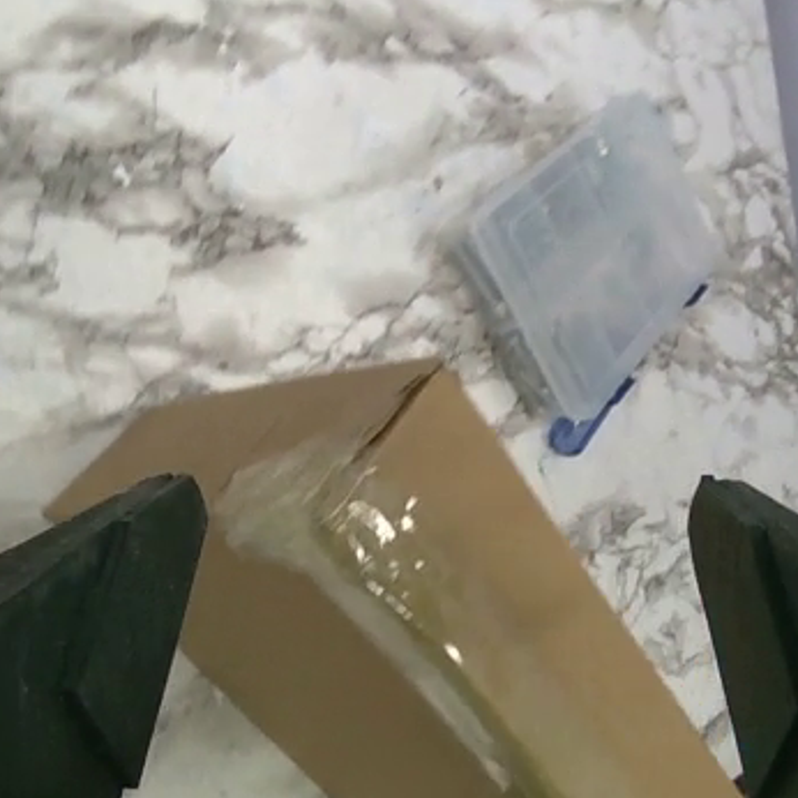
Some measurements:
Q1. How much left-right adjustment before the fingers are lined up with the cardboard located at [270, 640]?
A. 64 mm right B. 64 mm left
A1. B.

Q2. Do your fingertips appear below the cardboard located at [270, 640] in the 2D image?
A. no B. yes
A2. A.

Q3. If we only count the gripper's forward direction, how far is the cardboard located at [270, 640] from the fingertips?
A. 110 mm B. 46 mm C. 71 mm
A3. B.

